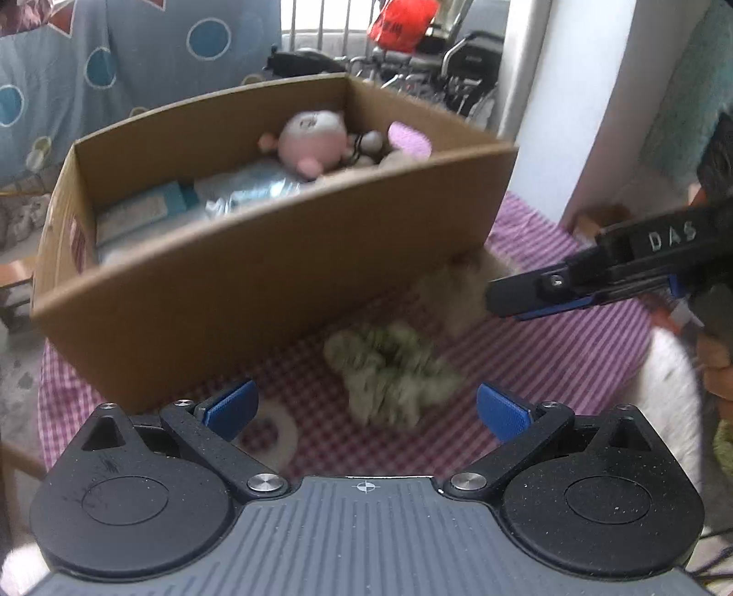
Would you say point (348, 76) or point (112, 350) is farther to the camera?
point (348, 76)

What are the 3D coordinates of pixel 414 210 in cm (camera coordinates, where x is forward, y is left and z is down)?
(21.9, -3.0, -6.1)

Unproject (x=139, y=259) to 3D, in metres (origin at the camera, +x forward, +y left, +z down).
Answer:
(0.123, 0.098, -0.019)

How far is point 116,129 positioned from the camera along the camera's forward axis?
0.859 feet

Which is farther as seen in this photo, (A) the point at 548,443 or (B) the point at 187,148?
(B) the point at 187,148

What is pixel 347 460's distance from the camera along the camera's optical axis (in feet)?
0.621

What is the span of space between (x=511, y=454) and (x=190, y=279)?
0.488ft

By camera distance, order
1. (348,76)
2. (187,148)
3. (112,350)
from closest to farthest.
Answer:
(112,350) → (187,148) → (348,76)

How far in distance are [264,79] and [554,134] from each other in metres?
1.344

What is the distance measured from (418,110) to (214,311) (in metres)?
0.300

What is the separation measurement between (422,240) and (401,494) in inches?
8.37

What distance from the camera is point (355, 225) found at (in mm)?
195

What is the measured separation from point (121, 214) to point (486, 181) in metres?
0.351

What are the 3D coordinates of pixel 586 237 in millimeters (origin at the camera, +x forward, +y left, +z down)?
(928, -692, -214)

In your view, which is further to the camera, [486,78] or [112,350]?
[486,78]

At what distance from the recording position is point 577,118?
75.3cm

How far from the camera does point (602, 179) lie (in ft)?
2.933

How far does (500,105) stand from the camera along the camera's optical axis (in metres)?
0.997

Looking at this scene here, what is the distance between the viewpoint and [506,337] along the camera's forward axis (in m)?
0.260

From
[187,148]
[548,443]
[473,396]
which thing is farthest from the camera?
[187,148]

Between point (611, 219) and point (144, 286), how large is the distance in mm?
1348

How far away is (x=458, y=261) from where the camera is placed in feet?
1.028

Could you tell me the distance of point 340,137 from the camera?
0.360 meters
